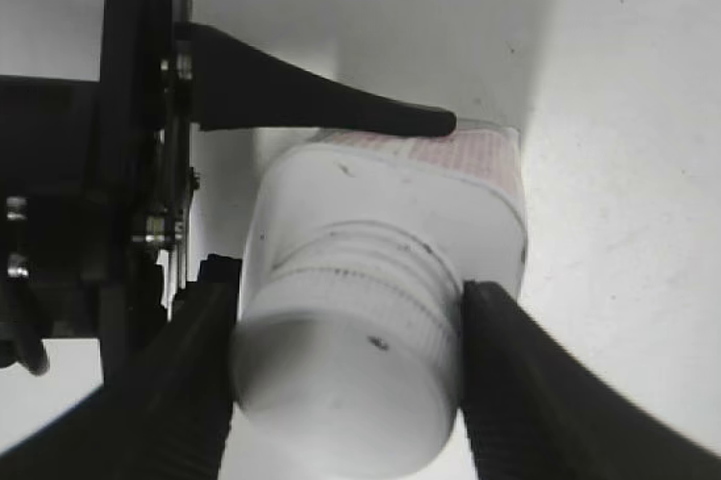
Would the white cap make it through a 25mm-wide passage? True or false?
False
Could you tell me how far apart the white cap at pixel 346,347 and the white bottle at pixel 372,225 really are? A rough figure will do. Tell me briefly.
About 24mm, straight-line.
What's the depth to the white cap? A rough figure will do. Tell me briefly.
The depth is 99mm.
